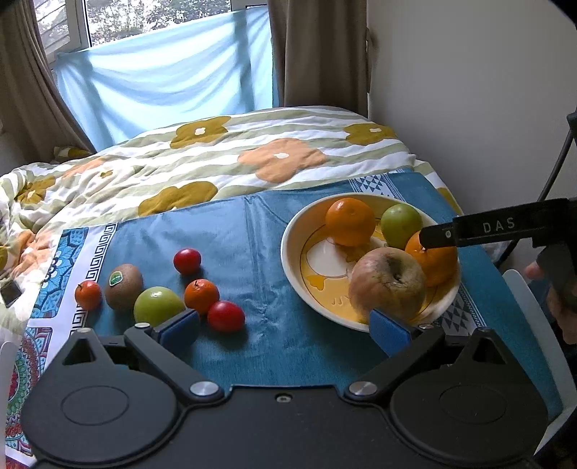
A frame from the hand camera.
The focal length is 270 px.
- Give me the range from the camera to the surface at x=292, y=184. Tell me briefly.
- Depth: 78.1 centimetres.
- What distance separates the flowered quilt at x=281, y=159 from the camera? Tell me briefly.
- 86.1 centimetres, roughly.
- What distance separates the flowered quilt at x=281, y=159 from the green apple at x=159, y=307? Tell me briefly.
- About 73.5 centimetres.
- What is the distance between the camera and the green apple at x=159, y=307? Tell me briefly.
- Maybe 22.5 centimetres.
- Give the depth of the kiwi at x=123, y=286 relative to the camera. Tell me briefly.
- It's 25.8 centimetres away.
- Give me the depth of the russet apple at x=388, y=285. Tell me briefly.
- About 20.3 centimetres from the camera.
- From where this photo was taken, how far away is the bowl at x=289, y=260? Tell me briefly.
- It's roughly 27.2 centimetres from the lens.
